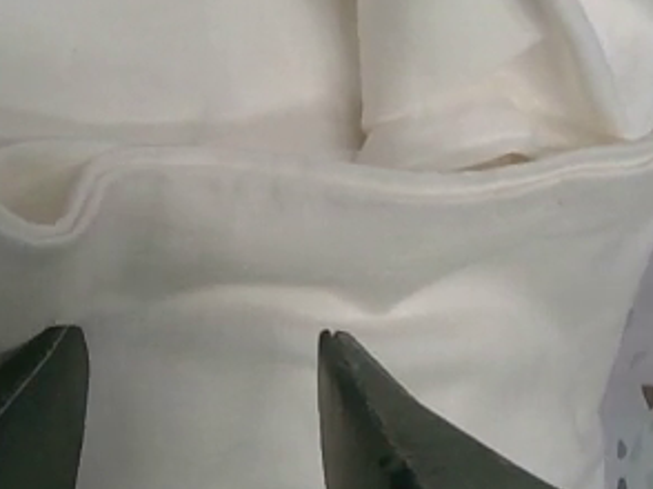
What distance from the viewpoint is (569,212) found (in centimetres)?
22.0

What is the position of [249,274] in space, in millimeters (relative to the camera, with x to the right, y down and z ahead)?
(-16, 6, 175)

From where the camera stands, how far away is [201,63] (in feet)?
0.566

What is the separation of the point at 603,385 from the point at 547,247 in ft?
0.287

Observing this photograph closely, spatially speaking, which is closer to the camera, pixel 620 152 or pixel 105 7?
pixel 105 7

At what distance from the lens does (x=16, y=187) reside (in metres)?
0.141

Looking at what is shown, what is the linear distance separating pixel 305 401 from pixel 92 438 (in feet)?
0.165

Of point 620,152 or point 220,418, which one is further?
point 620,152

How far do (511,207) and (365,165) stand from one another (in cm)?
4.2

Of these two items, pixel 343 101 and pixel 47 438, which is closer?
pixel 47 438

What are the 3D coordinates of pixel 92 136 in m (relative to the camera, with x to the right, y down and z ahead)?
(-0.044, -0.020, 0.159)

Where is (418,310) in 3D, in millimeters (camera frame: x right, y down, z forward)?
(22, 16, 214)

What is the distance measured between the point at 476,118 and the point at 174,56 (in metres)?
0.070

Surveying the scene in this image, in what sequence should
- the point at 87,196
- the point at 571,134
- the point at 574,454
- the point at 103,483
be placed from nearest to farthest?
the point at 87,196
the point at 103,483
the point at 571,134
the point at 574,454

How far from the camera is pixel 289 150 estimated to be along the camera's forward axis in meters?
0.192

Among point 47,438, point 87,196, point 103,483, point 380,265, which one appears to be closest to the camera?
point 47,438

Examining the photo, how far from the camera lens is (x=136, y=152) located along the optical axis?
0.151 metres

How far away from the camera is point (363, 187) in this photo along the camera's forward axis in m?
0.176

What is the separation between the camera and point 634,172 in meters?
0.221

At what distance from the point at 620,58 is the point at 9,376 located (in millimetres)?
164

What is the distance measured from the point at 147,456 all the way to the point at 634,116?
5.56 inches

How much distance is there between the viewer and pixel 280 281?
18.1 cm

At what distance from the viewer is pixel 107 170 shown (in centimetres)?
14.7
